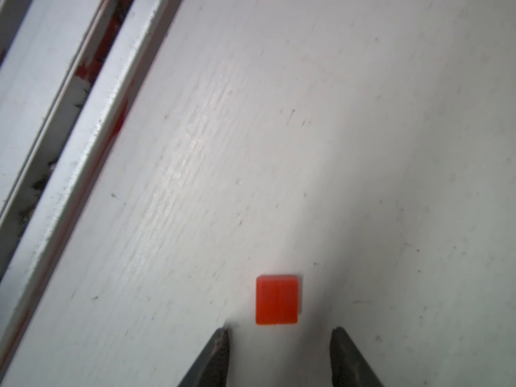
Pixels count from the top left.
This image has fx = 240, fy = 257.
The physical width of the orange usb drive cover comes out to 1.8 cm.
Relative to the camera, the orange usb drive cover sits at a depth of 9.7 cm.
